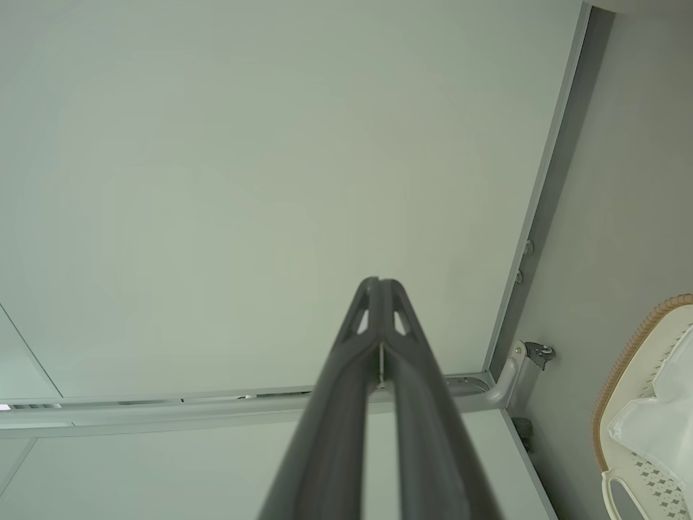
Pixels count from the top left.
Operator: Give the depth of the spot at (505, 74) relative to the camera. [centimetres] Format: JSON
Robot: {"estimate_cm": 59.5}
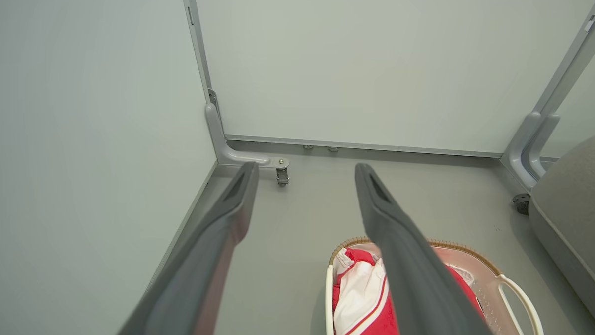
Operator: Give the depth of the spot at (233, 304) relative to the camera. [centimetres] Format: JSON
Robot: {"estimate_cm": 49.7}
